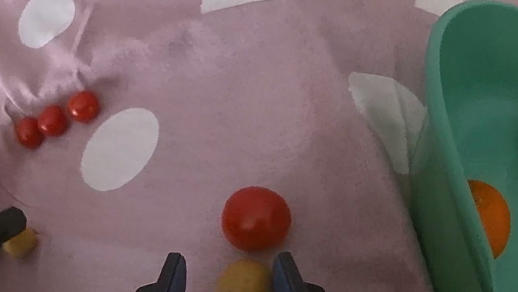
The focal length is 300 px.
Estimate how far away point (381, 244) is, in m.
0.107
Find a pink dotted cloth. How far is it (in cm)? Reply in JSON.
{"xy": [248, 7], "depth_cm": 19.7}
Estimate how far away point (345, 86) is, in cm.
13.8
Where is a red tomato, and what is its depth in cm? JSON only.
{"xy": [256, 217], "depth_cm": 12.7}
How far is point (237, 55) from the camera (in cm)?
20.2
